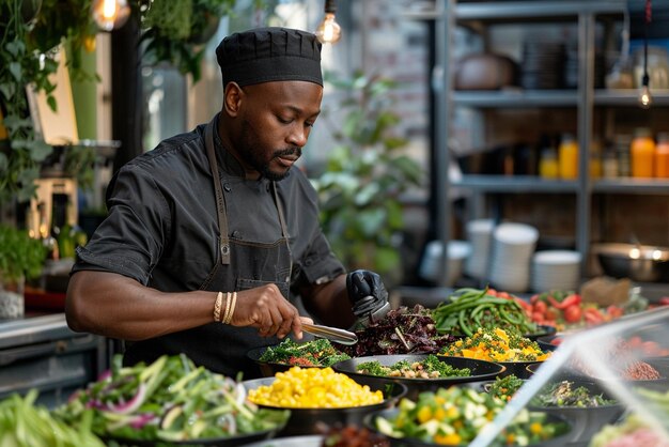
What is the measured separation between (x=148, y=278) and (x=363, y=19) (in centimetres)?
596

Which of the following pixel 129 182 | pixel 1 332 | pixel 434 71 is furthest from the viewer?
pixel 434 71

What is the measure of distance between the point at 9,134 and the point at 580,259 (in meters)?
3.85

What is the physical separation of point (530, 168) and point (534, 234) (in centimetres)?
51

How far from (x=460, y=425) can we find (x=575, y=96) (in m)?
4.98

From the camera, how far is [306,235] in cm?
351

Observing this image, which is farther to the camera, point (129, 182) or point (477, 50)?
point (477, 50)

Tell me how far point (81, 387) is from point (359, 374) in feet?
7.36

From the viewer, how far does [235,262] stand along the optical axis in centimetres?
318

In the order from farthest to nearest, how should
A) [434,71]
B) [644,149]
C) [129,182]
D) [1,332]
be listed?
[434,71] > [644,149] > [1,332] > [129,182]

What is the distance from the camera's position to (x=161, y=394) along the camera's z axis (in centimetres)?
205

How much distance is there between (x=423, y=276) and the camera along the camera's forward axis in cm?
736

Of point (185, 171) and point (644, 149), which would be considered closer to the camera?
point (185, 171)

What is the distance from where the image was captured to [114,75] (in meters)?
4.60

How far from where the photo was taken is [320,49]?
3.25 m

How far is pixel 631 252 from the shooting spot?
6.30 metres

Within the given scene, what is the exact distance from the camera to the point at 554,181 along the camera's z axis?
6848 millimetres

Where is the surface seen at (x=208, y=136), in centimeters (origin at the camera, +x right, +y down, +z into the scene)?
(-38, -27, 326)

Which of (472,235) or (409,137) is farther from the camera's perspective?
(409,137)

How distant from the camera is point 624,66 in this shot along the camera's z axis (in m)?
6.62

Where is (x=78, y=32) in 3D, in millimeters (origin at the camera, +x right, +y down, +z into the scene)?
(-1056, -787, 4414)

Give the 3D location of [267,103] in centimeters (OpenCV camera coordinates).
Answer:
(-19, -35, 309)

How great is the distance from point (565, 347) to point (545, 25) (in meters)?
5.58
